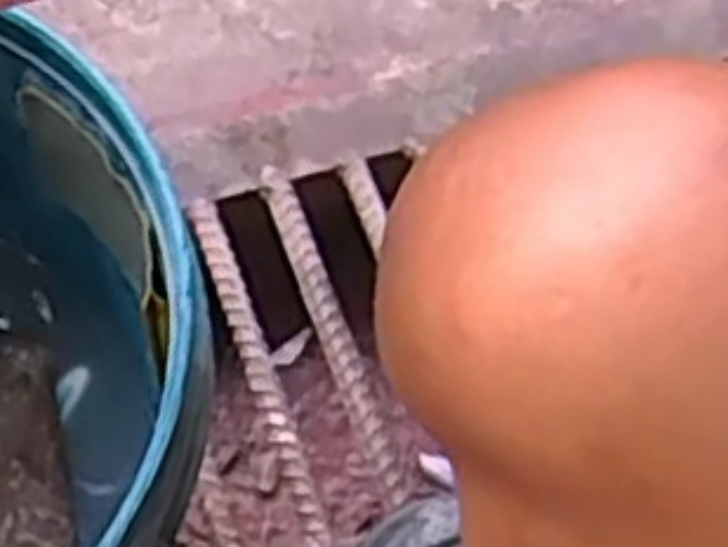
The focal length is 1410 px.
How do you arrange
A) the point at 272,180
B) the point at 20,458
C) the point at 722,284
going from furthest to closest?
the point at 272,180 → the point at 20,458 → the point at 722,284

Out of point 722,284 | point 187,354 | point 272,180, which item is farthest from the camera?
point 272,180

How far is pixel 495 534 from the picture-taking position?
39.1cm

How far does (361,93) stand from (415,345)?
0.565 meters

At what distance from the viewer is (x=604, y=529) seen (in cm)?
34.8

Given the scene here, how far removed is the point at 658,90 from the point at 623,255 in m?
0.050

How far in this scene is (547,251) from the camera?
328 mm

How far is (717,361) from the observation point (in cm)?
31.8

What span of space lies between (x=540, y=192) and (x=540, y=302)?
0.097 ft

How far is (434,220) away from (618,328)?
62 mm

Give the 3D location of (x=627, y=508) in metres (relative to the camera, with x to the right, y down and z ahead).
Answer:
(0.062, 0.055, 0.338)

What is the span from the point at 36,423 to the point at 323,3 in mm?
442

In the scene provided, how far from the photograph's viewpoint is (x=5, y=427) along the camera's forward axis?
61.6 centimetres

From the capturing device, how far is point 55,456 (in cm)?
62.1

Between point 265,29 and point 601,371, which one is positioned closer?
point 601,371

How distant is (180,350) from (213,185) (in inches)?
16.83

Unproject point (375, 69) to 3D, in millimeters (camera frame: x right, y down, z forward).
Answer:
(7, -135, 932)

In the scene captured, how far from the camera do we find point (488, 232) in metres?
0.342

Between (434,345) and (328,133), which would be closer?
(434,345)

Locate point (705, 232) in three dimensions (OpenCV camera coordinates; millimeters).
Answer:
(76, -9, 321)

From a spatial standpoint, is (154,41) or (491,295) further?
(154,41)

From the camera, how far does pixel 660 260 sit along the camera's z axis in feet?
1.044

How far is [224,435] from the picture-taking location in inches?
36.19
